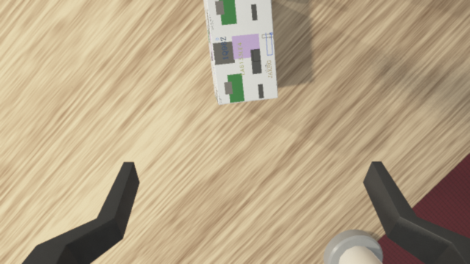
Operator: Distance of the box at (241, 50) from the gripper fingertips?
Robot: 21.3 centimeters
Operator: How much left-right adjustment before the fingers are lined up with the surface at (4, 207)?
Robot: 31.7 centimeters left
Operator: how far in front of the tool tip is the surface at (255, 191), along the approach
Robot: 20.1 centimeters
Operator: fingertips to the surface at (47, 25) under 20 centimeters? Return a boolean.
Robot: false
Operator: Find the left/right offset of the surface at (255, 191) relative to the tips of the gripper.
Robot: 2.5 centimeters right
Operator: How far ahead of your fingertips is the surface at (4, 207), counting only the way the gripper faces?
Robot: 17.0 centimeters
